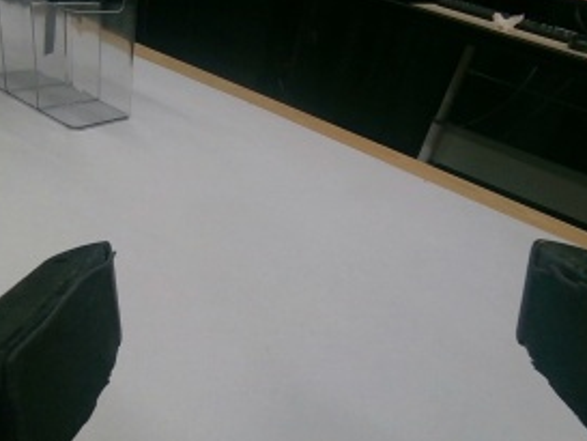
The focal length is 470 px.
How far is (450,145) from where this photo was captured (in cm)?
171.5

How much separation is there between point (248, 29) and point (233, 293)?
152.8 cm

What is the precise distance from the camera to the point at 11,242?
231mm

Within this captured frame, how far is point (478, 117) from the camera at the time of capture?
5.388ft

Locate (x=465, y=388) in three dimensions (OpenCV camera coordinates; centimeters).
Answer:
(8.2, 8.0, 22.3)

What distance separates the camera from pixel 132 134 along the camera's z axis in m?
0.368

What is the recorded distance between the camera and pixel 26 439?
5.9 cm

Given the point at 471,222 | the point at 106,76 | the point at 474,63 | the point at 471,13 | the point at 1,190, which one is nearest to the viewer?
the point at 1,190

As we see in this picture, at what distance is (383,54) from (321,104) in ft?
0.874

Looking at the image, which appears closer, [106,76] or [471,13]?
[106,76]

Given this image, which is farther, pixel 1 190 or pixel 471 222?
pixel 471 222

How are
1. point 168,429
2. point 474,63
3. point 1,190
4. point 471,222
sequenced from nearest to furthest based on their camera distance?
point 168,429 → point 1,190 → point 471,222 → point 474,63

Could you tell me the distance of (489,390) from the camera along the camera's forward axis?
22.5cm

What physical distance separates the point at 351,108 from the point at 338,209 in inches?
56.26

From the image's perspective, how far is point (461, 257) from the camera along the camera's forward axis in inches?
12.90

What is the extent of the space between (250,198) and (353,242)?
0.077 meters

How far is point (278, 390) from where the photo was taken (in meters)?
0.195

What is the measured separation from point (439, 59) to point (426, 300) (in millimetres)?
1470

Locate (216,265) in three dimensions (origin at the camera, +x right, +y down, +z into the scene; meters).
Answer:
(-0.043, 0.025, 0.255)

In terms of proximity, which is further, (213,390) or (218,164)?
(218,164)

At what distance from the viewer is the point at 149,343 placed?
0.654ft

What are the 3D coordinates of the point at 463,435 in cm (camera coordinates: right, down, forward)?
(7.2, 9.2, 19.9)

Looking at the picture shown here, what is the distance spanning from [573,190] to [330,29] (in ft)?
3.188
